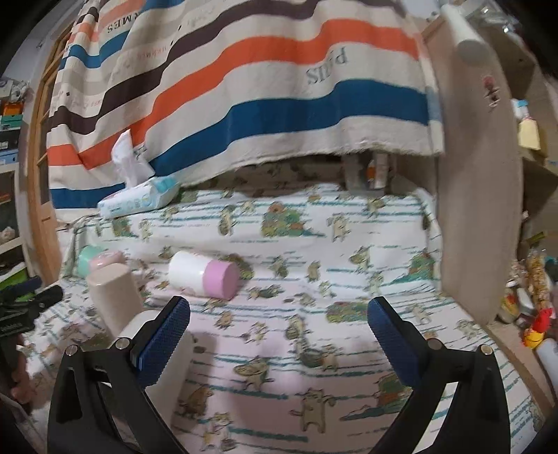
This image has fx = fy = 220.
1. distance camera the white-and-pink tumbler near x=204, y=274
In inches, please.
The white-and-pink tumbler near x=204, y=274 sits about 12.8 inches away.
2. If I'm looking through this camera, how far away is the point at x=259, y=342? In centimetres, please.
About 24.3 centimetres from the camera.
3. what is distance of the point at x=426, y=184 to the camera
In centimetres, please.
I'd say 35.5 centimetres.
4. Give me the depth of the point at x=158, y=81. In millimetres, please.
379 millimetres or so.
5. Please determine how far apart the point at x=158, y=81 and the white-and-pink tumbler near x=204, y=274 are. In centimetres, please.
I get 49.9 centimetres.
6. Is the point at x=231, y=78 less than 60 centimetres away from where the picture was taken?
Yes.
